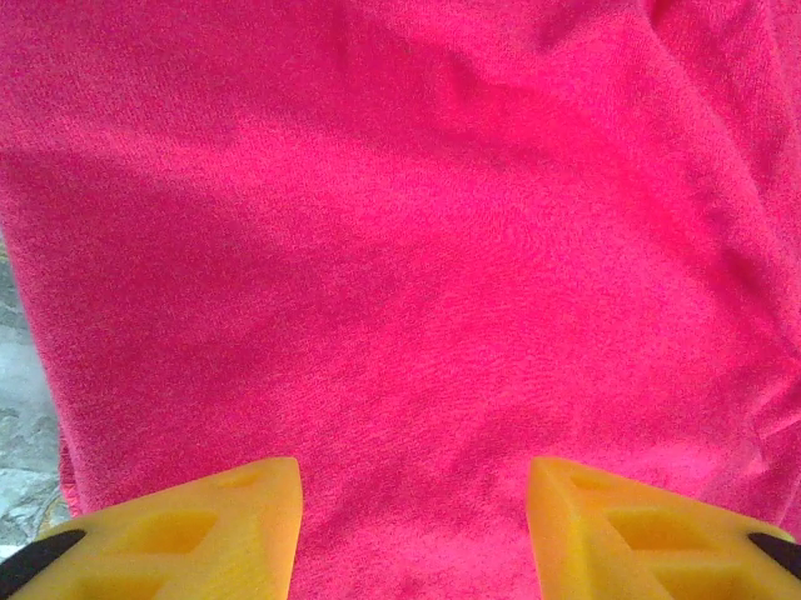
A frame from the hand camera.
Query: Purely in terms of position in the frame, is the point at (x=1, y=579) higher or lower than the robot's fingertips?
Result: lower
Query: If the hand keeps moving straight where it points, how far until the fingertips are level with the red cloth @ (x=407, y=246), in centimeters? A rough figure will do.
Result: 5
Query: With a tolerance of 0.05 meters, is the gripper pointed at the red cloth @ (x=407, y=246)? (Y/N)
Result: Y
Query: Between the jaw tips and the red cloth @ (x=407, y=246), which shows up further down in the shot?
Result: the jaw tips
